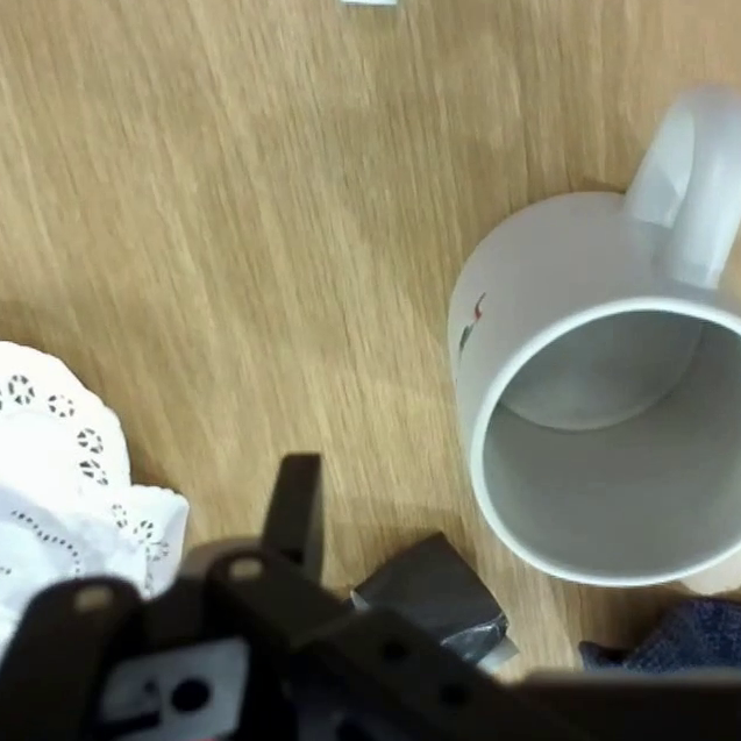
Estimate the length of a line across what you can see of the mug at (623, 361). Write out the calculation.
Real size ≈ 12.6 cm
Edge pixels: (603, 193), (650, 584)
Size in pixels = √((650 − 603)² + (584 − 193)²) = 394 px
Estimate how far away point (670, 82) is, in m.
0.28
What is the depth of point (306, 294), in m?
0.32
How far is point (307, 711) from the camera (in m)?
0.10
